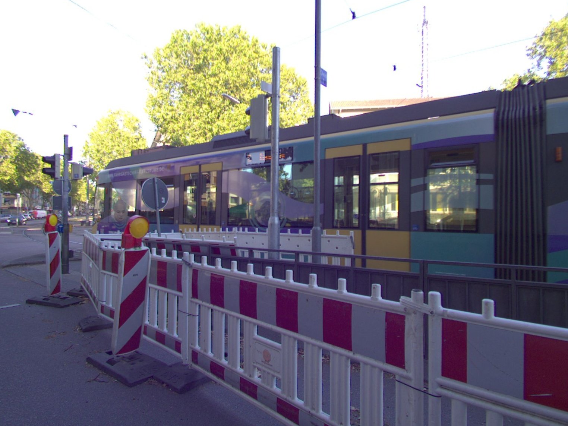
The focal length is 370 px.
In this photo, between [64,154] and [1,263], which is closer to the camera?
[64,154]

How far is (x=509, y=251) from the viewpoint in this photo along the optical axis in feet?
17.6

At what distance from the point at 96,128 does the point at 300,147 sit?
66.8 meters

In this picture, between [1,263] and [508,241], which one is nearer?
[508,241]

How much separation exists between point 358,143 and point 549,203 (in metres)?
2.77

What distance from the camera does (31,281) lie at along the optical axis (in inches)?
300

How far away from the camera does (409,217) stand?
603 centimetres

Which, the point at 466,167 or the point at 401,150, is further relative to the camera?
the point at 401,150

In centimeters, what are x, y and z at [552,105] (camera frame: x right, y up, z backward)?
(340, 133, -506)

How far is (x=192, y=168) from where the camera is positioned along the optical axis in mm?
9029

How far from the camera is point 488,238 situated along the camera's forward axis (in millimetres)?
5452

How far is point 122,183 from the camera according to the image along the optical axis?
35.9 ft

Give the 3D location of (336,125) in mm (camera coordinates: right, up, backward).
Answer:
(964, 1584, -7029)

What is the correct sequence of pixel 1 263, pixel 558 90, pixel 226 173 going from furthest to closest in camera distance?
1. pixel 1 263
2. pixel 226 173
3. pixel 558 90

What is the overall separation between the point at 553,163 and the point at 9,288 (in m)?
9.42

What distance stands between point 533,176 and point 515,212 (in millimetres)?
495

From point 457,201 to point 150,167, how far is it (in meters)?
7.77

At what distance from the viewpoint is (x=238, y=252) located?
505 centimetres

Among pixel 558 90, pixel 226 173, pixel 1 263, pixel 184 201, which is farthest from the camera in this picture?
pixel 1 263

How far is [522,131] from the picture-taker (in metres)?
5.24

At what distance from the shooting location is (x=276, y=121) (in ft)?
15.9

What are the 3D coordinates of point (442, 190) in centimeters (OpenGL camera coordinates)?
(233, 32, -574)

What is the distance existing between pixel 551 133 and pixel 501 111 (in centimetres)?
81
